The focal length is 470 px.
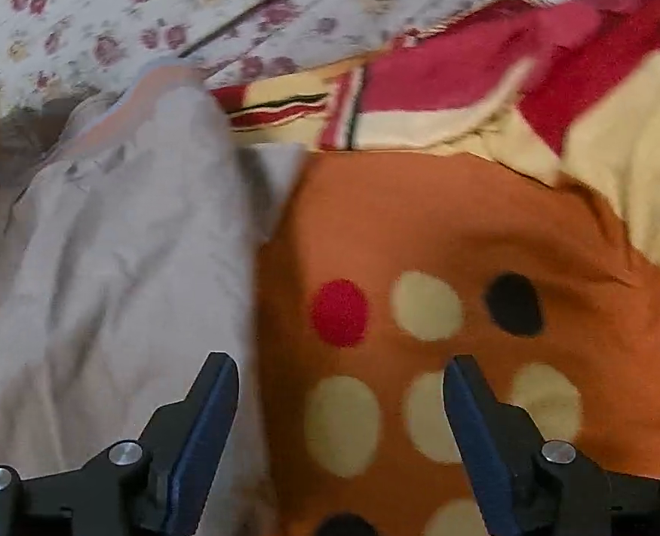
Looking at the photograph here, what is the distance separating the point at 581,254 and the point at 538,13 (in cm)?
15.1

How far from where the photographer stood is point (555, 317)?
18.0 cm

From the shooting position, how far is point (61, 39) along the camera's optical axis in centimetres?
32.7

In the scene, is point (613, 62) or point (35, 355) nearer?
point (35, 355)

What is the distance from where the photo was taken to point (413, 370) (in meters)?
0.177

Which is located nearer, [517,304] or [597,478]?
[597,478]

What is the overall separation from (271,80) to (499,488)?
1.115ft

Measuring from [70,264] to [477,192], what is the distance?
203 mm

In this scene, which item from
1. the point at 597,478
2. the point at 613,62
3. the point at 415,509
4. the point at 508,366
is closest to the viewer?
the point at 597,478

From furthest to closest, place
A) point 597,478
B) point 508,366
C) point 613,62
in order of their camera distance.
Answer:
1. point 613,62
2. point 508,366
3. point 597,478

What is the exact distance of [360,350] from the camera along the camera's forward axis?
0.614ft

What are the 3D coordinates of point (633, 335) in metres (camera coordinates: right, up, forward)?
(0.130, -0.031, 0.168)

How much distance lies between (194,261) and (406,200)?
0.391 ft

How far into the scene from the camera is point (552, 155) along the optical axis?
0.220m

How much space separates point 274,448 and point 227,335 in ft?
0.159

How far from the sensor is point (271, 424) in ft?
0.570

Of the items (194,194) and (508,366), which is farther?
(194,194)

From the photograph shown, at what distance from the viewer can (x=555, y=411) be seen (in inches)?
6.14

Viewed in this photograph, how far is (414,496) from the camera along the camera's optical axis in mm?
146

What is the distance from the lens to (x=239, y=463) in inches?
5.15

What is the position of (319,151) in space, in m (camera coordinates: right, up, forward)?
(-0.007, 0.073, 0.287)

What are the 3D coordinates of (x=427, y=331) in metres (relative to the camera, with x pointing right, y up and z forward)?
(0.040, -0.026, 0.188)

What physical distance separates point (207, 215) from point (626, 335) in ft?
0.611
